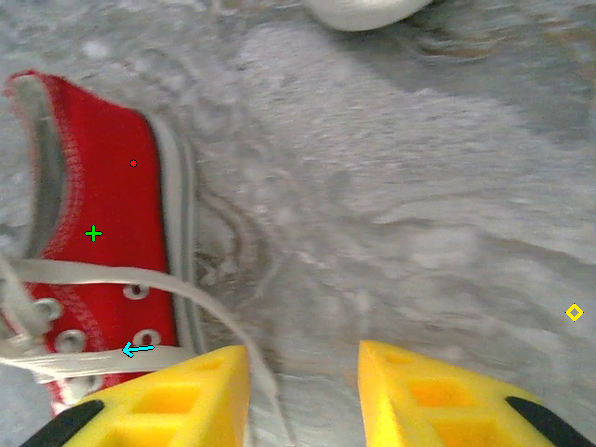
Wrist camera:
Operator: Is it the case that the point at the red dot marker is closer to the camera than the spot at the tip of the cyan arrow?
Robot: No
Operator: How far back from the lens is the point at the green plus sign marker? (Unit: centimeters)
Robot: 14.2 centimetres
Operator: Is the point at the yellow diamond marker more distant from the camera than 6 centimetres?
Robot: Yes
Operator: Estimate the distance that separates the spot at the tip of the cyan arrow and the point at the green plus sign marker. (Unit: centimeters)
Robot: 4.7 centimetres
